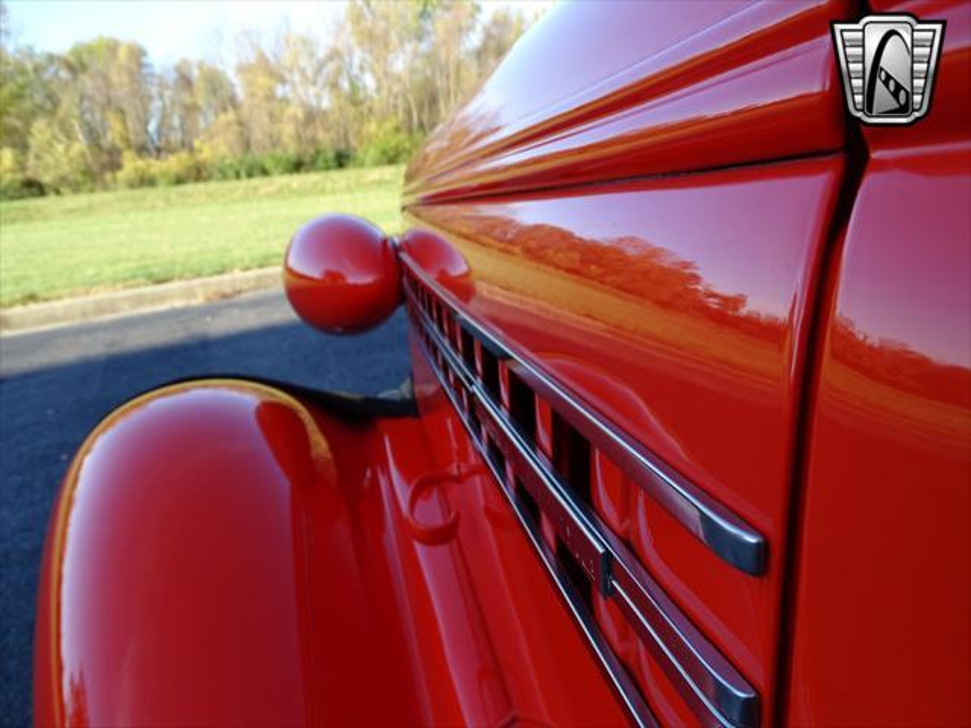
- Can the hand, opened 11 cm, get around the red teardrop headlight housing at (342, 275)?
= no
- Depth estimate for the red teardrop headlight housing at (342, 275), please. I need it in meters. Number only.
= 1.701
